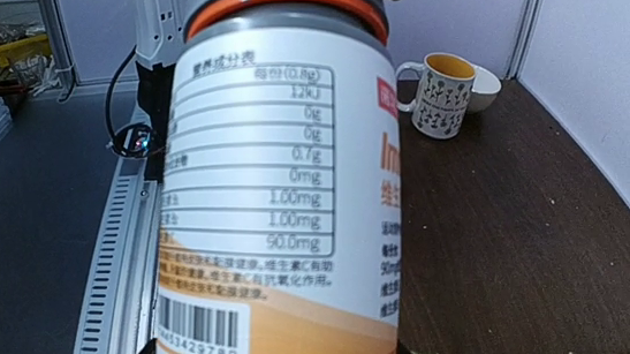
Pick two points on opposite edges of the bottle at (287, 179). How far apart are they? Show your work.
True size ~ 4.5 cm
Endpoints: (164, 176), (398, 183)
Size in the image = sqrt((398 - 164)**2 + (183 - 176)**2) = 234 px
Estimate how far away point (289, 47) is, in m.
0.07
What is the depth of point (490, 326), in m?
0.35
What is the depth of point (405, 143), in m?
0.60
